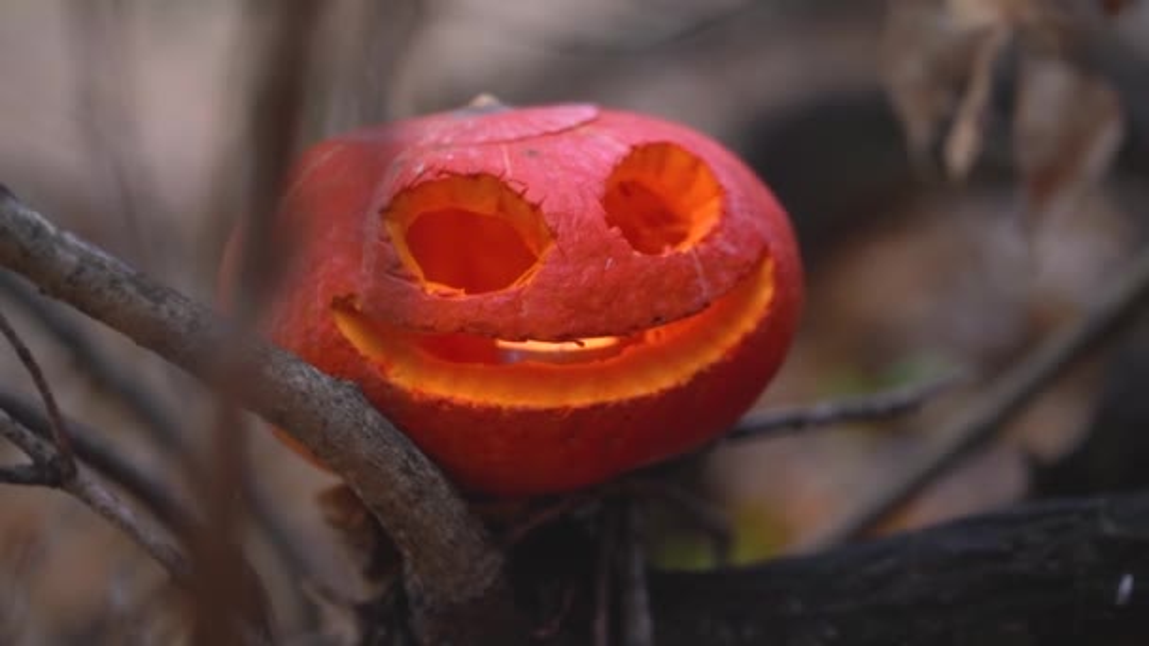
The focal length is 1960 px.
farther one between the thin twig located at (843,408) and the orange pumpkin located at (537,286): The thin twig.
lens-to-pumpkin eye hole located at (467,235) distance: 26.3 inches.
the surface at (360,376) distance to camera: 24.0 inches.
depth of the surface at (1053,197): 33.4 inches.
